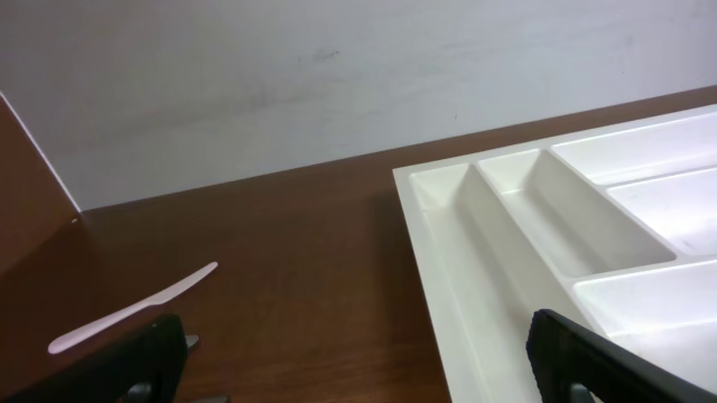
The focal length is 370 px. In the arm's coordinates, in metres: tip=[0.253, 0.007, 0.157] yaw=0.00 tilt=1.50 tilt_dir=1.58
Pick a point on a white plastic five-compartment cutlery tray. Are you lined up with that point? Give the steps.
White plastic five-compartment cutlery tray: pixel (564, 222)
Spot straight below the gripper: below the image
Error right in the image ≈ 0.178 m
Error up in the image ≈ 0.242 m
Image right, in the arm's axes = (cos(yaw), sin(yaw)) = (cos(0.00), sin(0.00)) = (1.000, 0.000)
Image up, in the arm's axes = (-sin(yaw), cos(yaw)) = (0.000, 1.000)
Move = error right × image right + error up × image up = 0.178 × (1.000, 0.000) + 0.242 × (0.000, 1.000) = (0.178, 0.242) m
Target = tip + move = (0.253, 0.007) + (0.178, 0.242) = (0.431, 0.249) m
Length of the move = √(0.178² + 0.242²) = 0.300 m
Lined up (within 0.02 m)? 0.300 ≥ 0.02, so no
